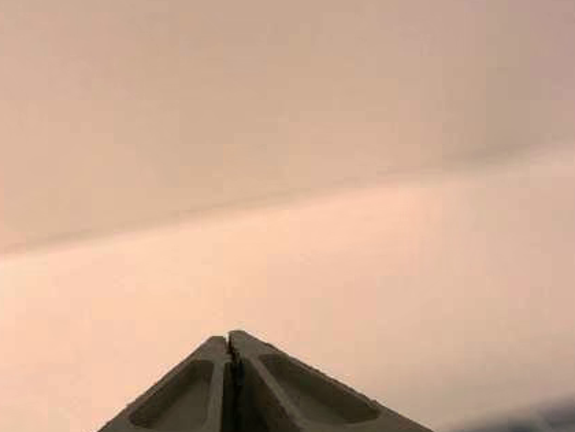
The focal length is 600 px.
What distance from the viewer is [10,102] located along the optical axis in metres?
0.52

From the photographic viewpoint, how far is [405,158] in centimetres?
69.5

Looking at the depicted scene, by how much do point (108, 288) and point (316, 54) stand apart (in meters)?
0.30

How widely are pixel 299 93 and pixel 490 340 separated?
0.942ft

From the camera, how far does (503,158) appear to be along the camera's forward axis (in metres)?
0.73

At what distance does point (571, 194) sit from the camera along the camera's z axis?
0.68 m

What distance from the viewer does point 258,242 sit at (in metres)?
0.61

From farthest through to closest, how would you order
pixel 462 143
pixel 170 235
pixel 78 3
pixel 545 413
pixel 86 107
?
pixel 462 143 > pixel 170 235 > pixel 86 107 > pixel 78 3 > pixel 545 413

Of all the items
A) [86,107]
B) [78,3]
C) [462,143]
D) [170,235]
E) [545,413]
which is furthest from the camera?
[462,143]

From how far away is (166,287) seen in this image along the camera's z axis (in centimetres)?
55.6

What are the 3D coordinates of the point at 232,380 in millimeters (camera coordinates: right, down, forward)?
(-11, 34, 120)

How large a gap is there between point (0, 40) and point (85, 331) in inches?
10.42

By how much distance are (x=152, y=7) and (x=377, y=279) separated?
0.32 meters

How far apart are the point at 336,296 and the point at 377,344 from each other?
2.43 inches

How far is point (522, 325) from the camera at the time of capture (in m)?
0.53

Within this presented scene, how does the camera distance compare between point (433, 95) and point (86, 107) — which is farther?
point (433, 95)

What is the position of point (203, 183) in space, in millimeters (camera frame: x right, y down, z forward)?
(-91, -35, 632)

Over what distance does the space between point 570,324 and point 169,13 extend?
43.3 cm

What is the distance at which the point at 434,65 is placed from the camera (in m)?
0.64

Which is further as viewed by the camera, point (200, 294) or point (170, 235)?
point (170, 235)

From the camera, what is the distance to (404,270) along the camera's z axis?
0.58 metres

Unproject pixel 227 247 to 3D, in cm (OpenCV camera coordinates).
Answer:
(-6.2, 3.2, 60.2)
